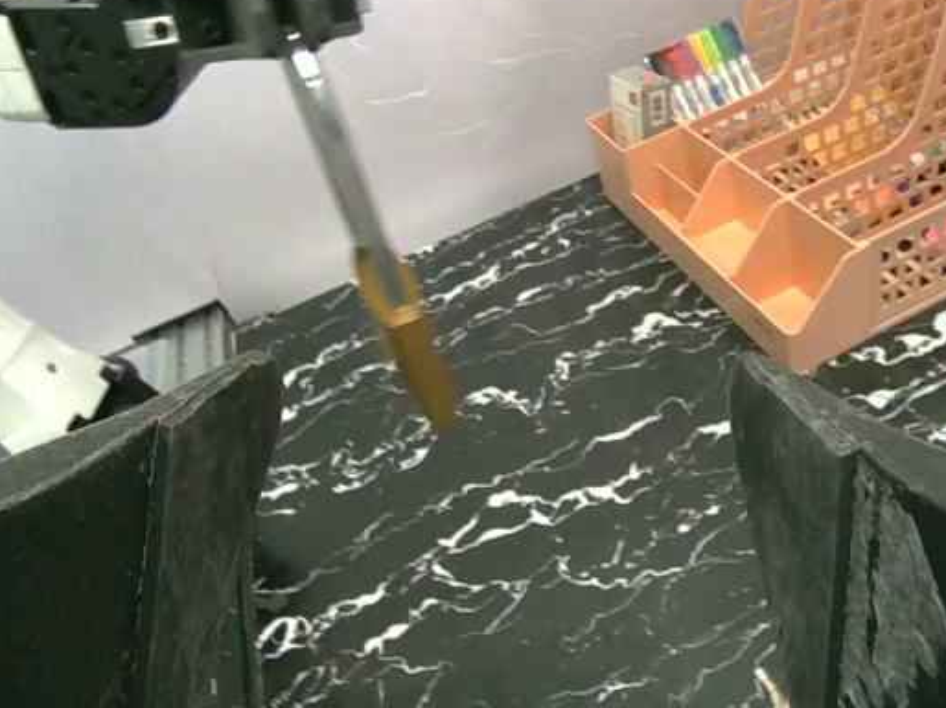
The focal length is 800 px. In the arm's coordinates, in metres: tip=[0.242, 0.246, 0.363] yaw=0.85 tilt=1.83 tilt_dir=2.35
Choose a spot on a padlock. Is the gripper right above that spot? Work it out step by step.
Padlock: pixel (402, 326)
Spot straight below the gripper: below the image
Error right in the image ≈ -0.042 m
Error up in the image ≈ 0.069 m
Image right, in the arm's axes = (cos(yaw), sin(yaw)) = (cos(0.85), sin(0.85)) = (0.660, 0.751)
Image up, in the arm's axes = (-sin(yaw), cos(yaw)) = (-0.751, 0.660)
Move = error right · image right + error up · image up = -0.042 · (0.660, 0.751) + 0.069 · (-0.751, 0.660) = (-0.080, 0.014) m
Target = tip + move = (0.242, 0.246) + (-0.080, 0.014) = (0.162, 0.260) m
Distance to move = √((-0.080)² + 0.014²) = 0.081 m
Lined up (within 0.02 m)? 0.081 ≥ 0.02, so no
